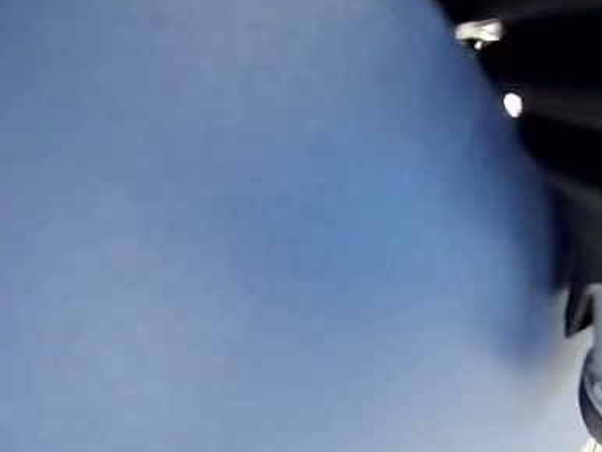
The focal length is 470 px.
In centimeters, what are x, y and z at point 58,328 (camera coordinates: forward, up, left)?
(8.2, -1.7, 4.0)

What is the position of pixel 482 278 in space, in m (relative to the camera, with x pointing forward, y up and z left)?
(0.142, -0.016, -0.057)

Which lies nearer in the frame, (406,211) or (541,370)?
(406,211)

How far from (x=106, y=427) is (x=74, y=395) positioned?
0.034ft

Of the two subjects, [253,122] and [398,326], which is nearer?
[253,122]

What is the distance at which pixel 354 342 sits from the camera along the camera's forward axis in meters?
0.119

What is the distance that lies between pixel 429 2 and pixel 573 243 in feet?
0.329

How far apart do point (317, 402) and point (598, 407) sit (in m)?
0.141

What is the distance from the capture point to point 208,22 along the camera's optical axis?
7.7cm

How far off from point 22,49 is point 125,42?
0.043ft

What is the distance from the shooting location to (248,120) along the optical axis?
3.39 inches

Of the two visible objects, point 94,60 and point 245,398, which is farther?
point 245,398

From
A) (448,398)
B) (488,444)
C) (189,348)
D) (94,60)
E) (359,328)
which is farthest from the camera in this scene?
(488,444)

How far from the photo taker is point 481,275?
14.1 cm

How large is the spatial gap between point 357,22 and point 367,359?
82 mm

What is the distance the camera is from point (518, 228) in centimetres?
14.4

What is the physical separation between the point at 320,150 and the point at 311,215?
0.54 inches

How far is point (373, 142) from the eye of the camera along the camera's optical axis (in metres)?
0.100

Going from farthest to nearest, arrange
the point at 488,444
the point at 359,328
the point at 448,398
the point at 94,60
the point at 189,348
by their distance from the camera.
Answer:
1. the point at 488,444
2. the point at 448,398
3. the point at 359,328
4. the point at 189,348
5. the point at 94,60

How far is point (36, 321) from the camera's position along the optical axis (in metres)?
0.080

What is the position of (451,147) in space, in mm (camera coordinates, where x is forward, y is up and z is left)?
(108, 18, -35)

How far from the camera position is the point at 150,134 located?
80 millimetres

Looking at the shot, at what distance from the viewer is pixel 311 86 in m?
0.090
